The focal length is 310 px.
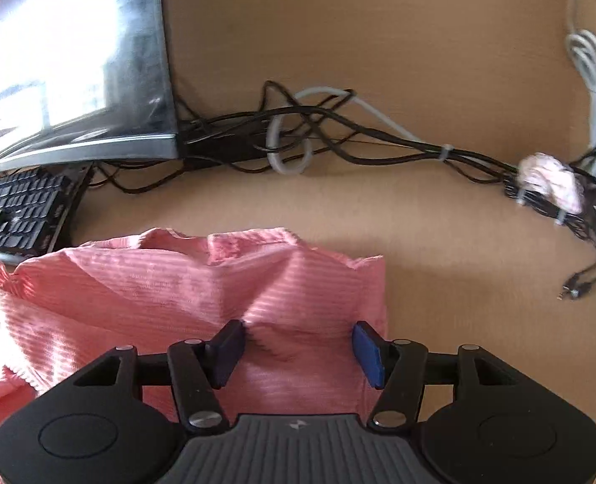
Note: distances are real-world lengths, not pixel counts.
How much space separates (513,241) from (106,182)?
0.459m

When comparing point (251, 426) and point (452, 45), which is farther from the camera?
point (452, 45)

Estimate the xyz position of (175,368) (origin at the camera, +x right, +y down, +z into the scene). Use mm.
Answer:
(-34, 35, 78)

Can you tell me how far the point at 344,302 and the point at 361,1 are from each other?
28.1 centimetres

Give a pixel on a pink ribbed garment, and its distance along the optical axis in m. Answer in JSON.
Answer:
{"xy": [177, 289], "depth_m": 0.152}

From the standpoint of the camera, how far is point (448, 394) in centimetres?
13.0

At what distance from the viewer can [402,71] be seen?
270mm

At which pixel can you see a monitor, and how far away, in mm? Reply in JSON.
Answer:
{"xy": [63, 66], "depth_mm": 168}

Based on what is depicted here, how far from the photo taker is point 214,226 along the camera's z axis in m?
0.265

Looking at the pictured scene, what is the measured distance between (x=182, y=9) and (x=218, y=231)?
280 mm

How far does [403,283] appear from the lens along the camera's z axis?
0.202 meters

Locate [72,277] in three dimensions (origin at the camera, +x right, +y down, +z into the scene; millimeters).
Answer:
(-139, 20, 155)

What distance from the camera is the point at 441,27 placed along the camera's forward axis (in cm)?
22.5

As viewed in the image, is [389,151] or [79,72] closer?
[79,72]

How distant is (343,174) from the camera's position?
0.308 m

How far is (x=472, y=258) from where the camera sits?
21.1cm

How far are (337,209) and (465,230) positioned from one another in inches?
4.39

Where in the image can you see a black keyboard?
[21, 209]

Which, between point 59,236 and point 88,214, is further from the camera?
point 88,214

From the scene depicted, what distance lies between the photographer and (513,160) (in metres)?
0.281

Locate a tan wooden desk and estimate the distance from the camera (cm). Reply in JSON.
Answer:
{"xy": [441, 238], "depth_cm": 22.9}
